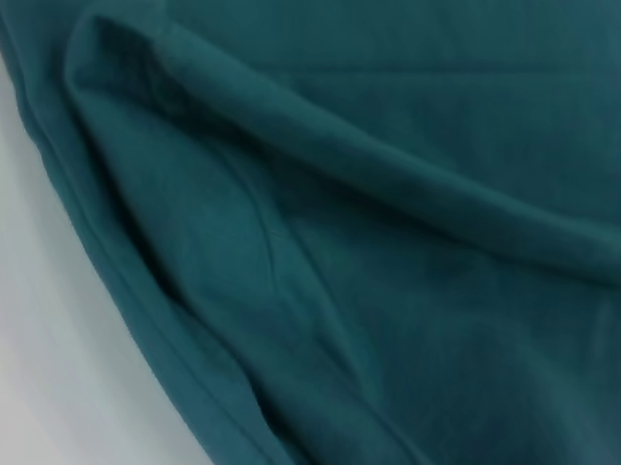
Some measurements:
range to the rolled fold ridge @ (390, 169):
23.9 centimetres
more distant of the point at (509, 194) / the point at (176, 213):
The point at (509, 194)
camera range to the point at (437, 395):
23.4 centimetres
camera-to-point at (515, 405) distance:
24.0 centimetres
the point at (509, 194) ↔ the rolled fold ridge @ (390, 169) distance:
5.2 centimetres
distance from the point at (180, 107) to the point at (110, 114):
2.0 centimetres
